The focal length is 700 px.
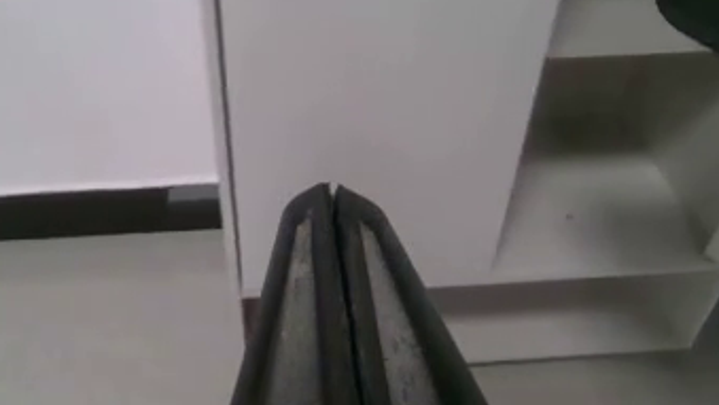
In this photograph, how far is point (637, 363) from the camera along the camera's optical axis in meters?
0.665

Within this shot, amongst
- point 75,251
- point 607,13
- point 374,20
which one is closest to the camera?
point 374,20

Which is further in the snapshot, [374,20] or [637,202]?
[637,202]

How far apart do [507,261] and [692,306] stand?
7.95 inches

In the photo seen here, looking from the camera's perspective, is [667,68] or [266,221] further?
[667,68]

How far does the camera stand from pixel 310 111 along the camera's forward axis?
17.14 inches

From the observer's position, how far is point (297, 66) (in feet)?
1.360

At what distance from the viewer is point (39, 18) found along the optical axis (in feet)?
1.921

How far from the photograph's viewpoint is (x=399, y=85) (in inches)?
17.17

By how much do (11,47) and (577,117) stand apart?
0.542m

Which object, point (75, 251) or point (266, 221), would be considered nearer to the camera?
point (266, 221)

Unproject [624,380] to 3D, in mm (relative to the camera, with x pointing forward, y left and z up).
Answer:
(649, -238, -162)

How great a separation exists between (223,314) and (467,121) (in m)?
0.322

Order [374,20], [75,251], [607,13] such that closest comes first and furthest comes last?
[374,20]
[607,13]
[75,251]

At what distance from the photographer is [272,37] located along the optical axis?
15.76 inches

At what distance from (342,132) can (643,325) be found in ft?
1.293

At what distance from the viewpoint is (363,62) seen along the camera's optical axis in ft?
1.386

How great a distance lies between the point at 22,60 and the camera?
1.979ft

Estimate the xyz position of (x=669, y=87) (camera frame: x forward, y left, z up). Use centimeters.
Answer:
(64.8, -26.9, 10.0)

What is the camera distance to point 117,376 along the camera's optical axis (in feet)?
1.949

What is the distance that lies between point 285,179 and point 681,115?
36.9cm

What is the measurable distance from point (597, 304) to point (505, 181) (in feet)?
0.795

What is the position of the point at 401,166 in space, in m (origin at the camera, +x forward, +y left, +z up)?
(0.474, -0.027, 0.024)
